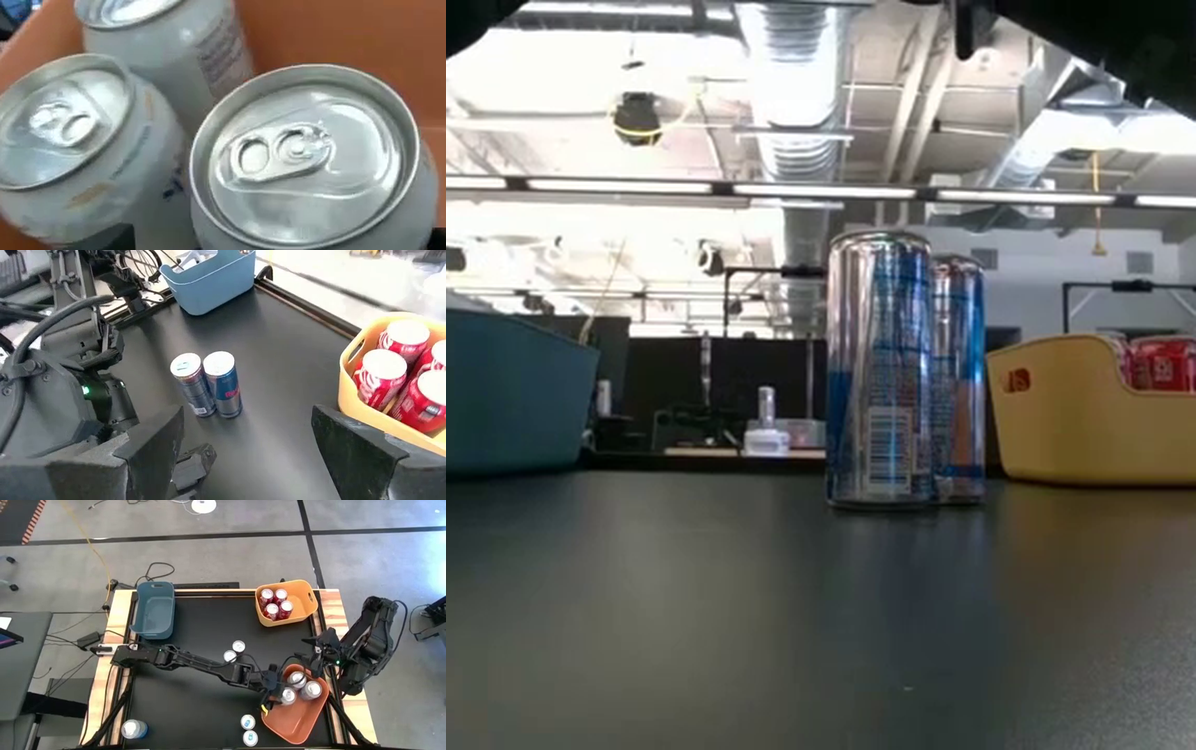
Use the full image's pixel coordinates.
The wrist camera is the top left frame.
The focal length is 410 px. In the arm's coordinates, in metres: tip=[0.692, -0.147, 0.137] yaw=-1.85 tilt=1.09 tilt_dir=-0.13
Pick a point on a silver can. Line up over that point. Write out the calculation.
Silver can: at (308, 203)
Where the gripper would land: (284, 246)
Error right in the image ≈ 0.009 m
Error up in the image ≈ 0.001 m
Image right, in the arm's axes = (cos(yaw), sin(yaw)) = (cos(-1.85), sin(-1.85)) = (-0.276, -0.961)
Image up, in the arm's axes = (-sin(yaw), cos(yaw)) = (0.961, -0.276)
Move = error right × image right + error up × image up = 0.009 × (-0.276, -0.961) + 0.001 × (0.961, -0.276) = (-0.002, -0.009) m
New position = tip + move = (0.692, -0.147) + (-0.002, -0.009) = (0.690, -0.156) m
Distance to move = √((-0.002)² + (-0.009)²) = 0.009 m
Lined up before moving (within 0.02 m)? 0.009 < 0.02, so yes
